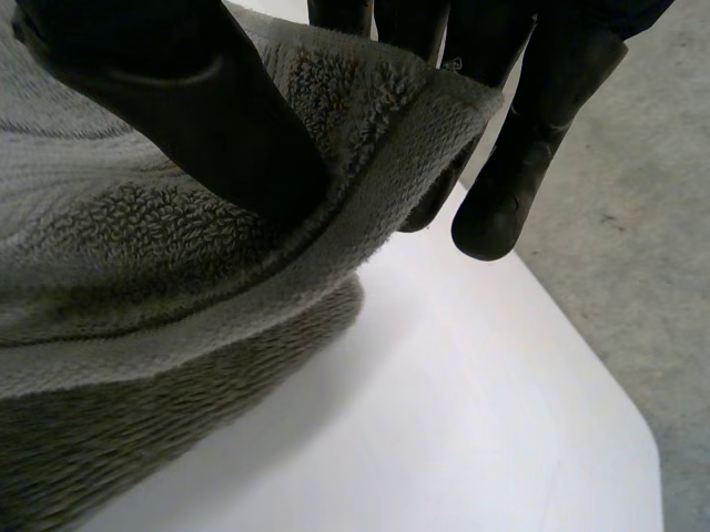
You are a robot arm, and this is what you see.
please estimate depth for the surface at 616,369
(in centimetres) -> Around 52.3 centimetres.
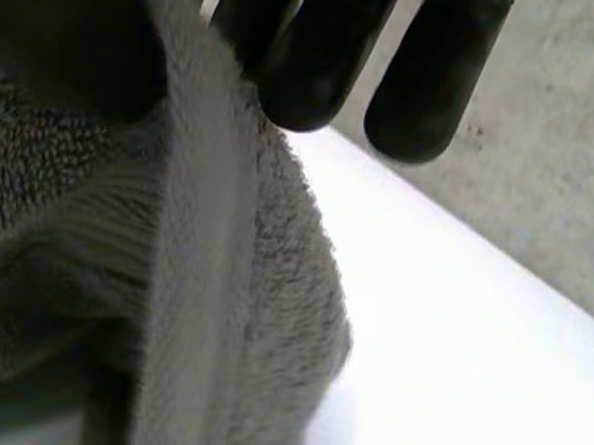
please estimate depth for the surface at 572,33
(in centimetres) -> Around 54.9 centimetres.
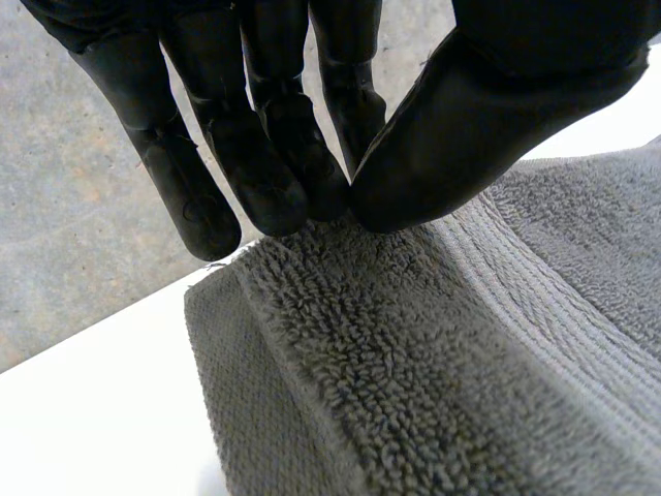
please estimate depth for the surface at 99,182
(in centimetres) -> Around 47.4 centimetres.
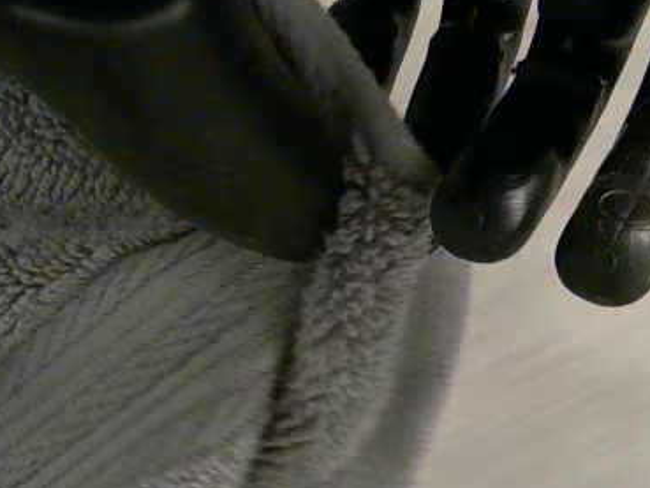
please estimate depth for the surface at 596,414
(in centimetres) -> Around 49.8 centimetres.
